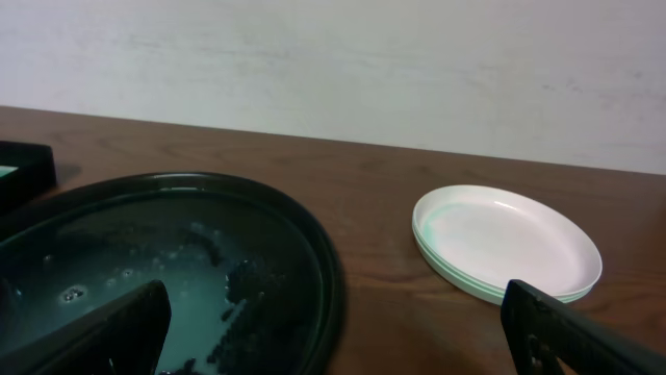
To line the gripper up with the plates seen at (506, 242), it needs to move 19.9 centimeters to the right.
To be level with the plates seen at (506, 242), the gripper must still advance 25.1 centimeters.
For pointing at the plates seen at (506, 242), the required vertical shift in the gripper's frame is down.
